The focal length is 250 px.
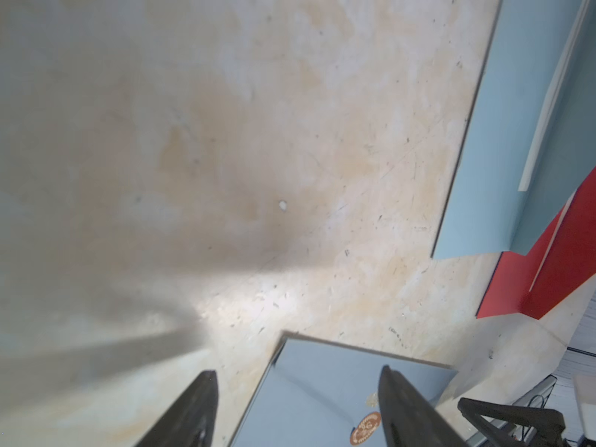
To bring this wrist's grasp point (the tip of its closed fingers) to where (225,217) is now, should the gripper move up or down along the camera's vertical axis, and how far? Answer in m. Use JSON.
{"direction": "up", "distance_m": 0.057}

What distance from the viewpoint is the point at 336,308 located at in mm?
136

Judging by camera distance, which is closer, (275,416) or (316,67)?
(316,67)

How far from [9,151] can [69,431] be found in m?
0.089

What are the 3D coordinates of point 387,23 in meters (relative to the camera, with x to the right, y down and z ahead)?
(0.036, -0.076, 0.106)

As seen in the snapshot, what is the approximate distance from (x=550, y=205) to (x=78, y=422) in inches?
11.97

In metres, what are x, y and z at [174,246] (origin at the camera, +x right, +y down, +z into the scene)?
(-0.044, 0.008, 0.087)

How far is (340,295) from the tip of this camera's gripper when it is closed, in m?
0.053

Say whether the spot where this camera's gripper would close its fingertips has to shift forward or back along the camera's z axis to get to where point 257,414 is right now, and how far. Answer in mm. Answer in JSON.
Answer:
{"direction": "forward", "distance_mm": 35}

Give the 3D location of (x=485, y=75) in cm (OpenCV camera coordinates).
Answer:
(10.3, -7.6, 14.5)

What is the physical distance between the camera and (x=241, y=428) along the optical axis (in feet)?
0.408

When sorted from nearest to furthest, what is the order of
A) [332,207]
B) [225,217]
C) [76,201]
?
1. [76,201]
2. [225,217]
3. [332,207]

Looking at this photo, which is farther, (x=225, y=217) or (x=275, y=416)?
(x=275, y=416)

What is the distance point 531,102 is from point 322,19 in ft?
0.557

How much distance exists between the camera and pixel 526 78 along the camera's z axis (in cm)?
16.5

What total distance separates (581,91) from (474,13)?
0.127m

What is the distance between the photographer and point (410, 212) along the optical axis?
5.75 inches

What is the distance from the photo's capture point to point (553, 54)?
6.79 inches

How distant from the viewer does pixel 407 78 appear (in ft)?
0.391

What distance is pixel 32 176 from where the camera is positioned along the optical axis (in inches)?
2.56

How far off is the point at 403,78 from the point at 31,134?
0.134 meters

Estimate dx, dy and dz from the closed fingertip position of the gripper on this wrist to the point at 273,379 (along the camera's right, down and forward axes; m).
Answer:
(-0.011, 0.021, 0.034)

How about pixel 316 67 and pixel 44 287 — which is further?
pixel 316 67

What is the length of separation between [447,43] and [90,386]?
0.661 feet

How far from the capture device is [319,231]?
11.7 centimetres

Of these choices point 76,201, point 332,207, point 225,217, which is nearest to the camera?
point 76,201

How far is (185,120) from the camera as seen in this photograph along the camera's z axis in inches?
3.13
